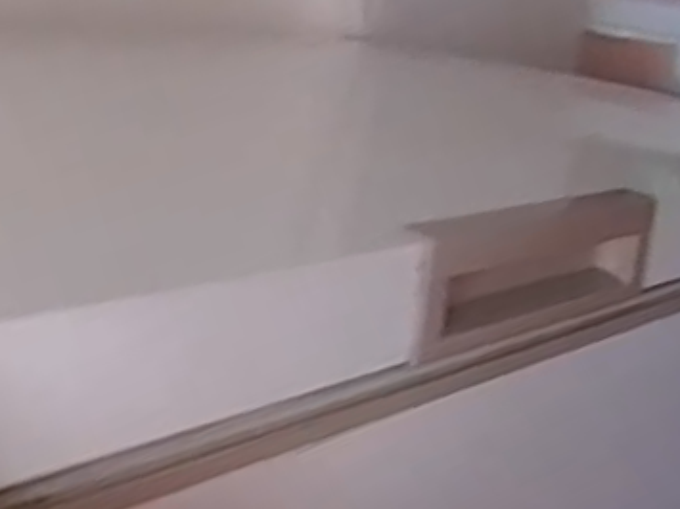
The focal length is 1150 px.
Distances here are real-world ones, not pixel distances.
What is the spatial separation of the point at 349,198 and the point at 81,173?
26.6 centimetres

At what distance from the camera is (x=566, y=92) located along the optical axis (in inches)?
41.03

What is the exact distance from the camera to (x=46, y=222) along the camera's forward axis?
1.118 metres

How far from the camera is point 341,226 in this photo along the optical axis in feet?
3.834

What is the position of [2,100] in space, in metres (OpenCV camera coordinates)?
(-0.321, -0.147, 1.098)

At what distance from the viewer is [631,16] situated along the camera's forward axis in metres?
1.177

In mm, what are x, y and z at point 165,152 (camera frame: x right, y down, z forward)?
(-177, -104, 1169)

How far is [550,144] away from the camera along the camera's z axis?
110.0 centimetres

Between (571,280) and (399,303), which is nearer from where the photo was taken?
(399,303)

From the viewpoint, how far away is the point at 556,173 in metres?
1.112

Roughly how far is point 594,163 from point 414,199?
0.601 ft

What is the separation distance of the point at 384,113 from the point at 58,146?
33.1cm

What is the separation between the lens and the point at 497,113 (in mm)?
1122

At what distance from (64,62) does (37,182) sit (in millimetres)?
120

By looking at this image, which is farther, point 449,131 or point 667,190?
point 449,131

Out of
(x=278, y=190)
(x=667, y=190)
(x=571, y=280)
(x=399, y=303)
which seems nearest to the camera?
(x=399, y=303)

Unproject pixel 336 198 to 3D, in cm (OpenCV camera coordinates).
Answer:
(-0.4, -5.7, 116.4)

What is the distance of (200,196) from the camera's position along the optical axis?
118.8 centimetres

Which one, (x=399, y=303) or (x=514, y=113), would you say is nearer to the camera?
(x=399, y=303)

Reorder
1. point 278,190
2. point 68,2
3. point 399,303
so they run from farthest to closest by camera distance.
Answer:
point 278,190, point 68,2, point 399,303

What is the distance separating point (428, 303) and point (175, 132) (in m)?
0.794

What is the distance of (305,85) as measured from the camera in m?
1.199

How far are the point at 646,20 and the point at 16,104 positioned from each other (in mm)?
630
